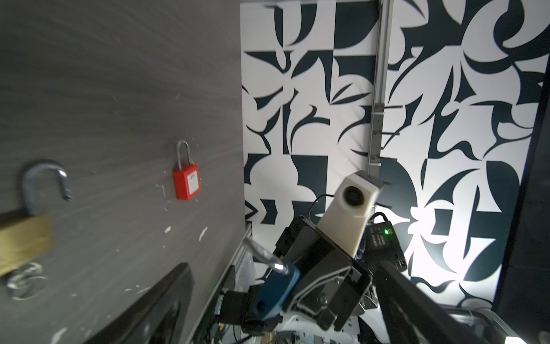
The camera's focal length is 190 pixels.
> Side offset from my fingertips to the red padlock at (187, 184)?
Left: 14.5cm.
> Estimate how much forward motion is left before the fingertips draw even with the red padlock at (187, 184).
19.7cm.
